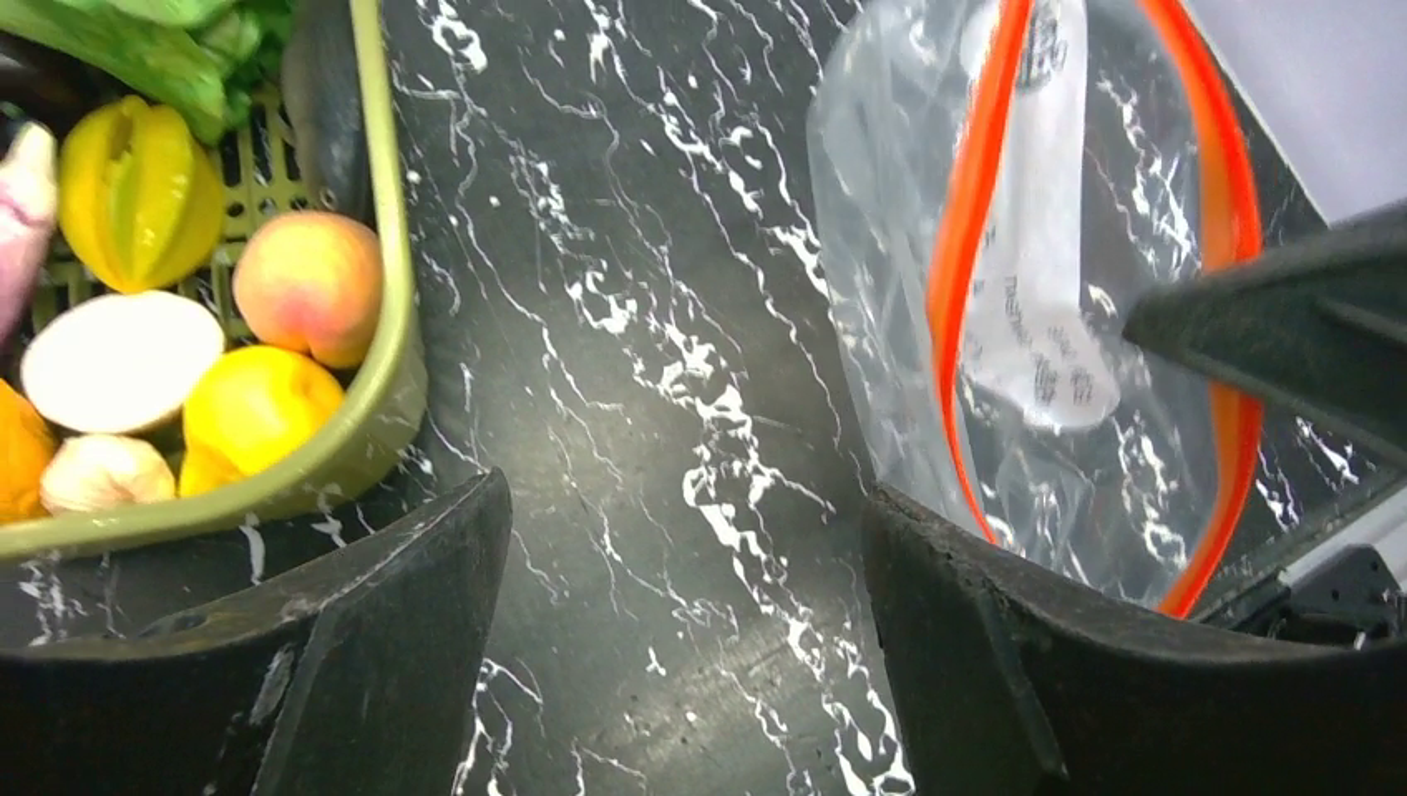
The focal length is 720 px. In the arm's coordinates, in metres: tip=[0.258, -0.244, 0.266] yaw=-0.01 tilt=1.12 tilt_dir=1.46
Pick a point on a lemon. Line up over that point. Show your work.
Lemon: pixel (254, 405)
Spot straight below the gripper: (598, 544)
Offset right in the image ≈ -0.150 m
Offset up in the image ≈ 0.051 m
Image right, in the arm's axes = (cos(yaw), sin(yaw)) = (cos(-0.01), sin(-0.01)) = (1.000, -0.010)
Image up, in the arm's axes = (-sin(yaw), cos(yaw)) = (0.010, 1.000)
Move = offset right × image right + offset up × image up = -0.150 × (1.000, -0.010) + 0.051 × (0.010, 1.000) = (-0.149, 0.052) m
Goal = tip + move = (0.258, -0.244) + (-0.149, 0.052) = (0.109, -0.192) m
Length of the move = √((-0.149)² + 0.052²) = 0.158 m
Lined up before the move (within 0.02 m)? 0.158 ≥ 0.02, so no
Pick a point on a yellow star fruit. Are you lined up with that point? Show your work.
Yellow star fruit: pixel (141, 189)
Spot straight below the gripper: (598, 544)
Offset right in the image ≈ -0.223 m
Offset up in the image ≈ 0.157 m
Image right, in the arm's axes = (cos(yaw), sin(yaw)) = (cos(-0.01), sin(-0.01)) = (1.000, -0.010)
Image up, in the arm's axes = (-sin(yaw), cos(yaw)) = (0.010, 1.000)
Move = offset right × image right + offset up × image up = -0.223 × (1.000, -0.010) + 0.157 × (0.010, 1.000) = (-0.221, 0.159) m
Goal = tip + move = (0.258, -0.244) + (-0.221, 0.159) = (0.037, -0.085) m
Length of the move = √((-0.221)² + 0.159²) = 0.272 m
Lined up (within 0.02 m)? 0.272 ≥ 0.02, so no
